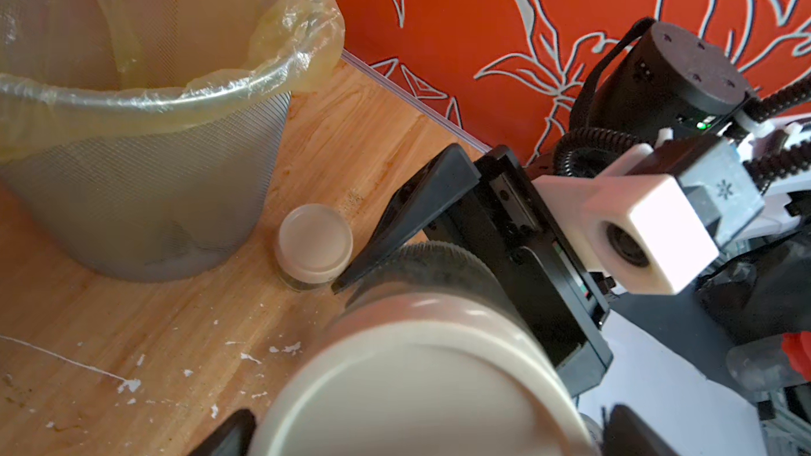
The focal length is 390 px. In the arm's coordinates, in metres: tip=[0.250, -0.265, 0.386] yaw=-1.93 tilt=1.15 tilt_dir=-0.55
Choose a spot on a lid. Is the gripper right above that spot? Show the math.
Lid: pixel (425, 441)
Spot straight below the gripper: (428, 426)
Gap right in the picture ≈ -0.005 m
Gap up in the picture ≈ -0.004 m
Picture right, in the arm's axes = (cos(yaw), sin(yaw)) = (cos(-1.93), sin(-1.93)) = (-0.352, -0.936)
Picture up, in the arm's axes = (-sin(yaw), cos(yaw)) = (0.936, -0.352)
Move = gap right × picture right + gap up × picture up = -0.005 × (-0.352, -0.936) + (-0.004) × (0.936, -0.352) = (-0.002, 0.006) m
Target = tip + move = (0.250, -0.265) + (-0.002, 0.006) = (0.248, -0.259) m
Length of the move = √((-0.002)² + 0.006²) = 0.006 m
Lined up (within 0.02 m)? 0.006 < 0.02, so yes
